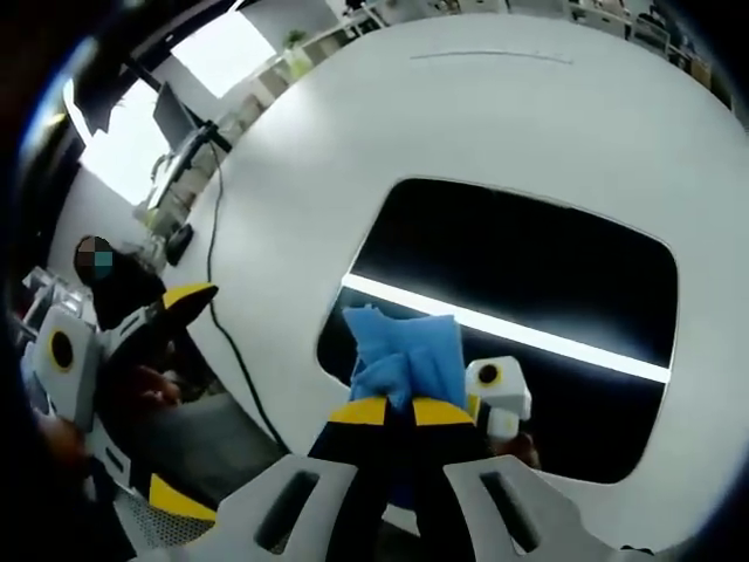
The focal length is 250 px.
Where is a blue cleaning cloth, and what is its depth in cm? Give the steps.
Position in the image: (410, 357)
Edges: (359, 359), (462, 355)
Size in pixels = sqrt((462 - 359)^2 + (359 - 355)^2) = 103 px
Real size ≈ 5.0 cm
Depth = focal length * real size / size in pixels = 250 * 5.0 / 103 = 12.1 cm
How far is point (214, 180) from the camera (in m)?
0.46
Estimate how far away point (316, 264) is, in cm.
19.8
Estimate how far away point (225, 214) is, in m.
0.33
